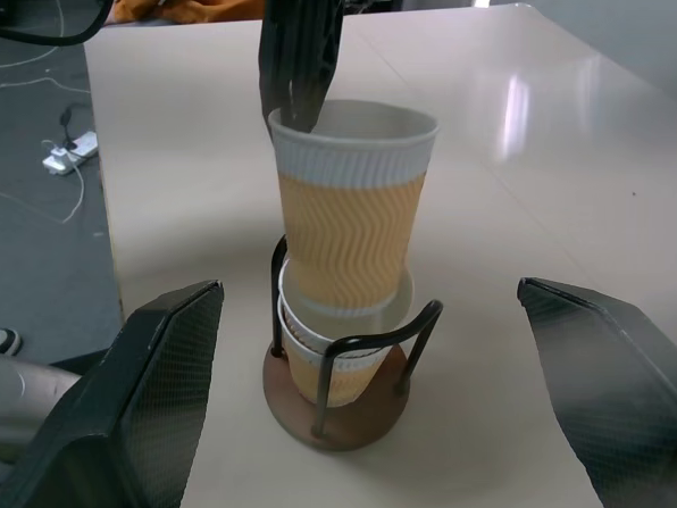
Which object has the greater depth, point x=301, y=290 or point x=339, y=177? point x=301, y=290
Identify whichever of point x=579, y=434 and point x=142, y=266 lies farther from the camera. point x=142, y=266
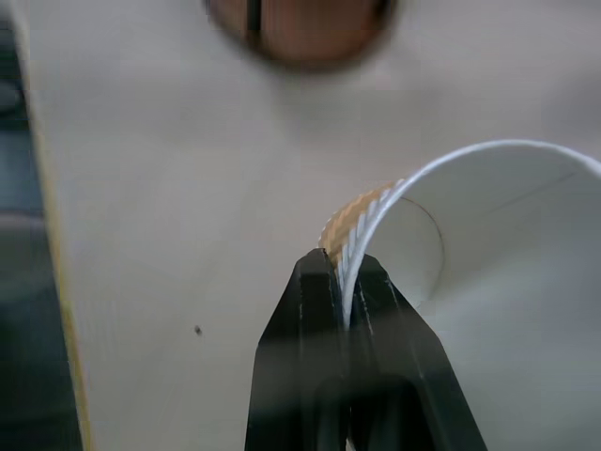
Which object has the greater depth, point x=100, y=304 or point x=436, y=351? point x=100, y=304
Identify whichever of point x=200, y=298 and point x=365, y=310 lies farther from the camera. point x=200, y=298
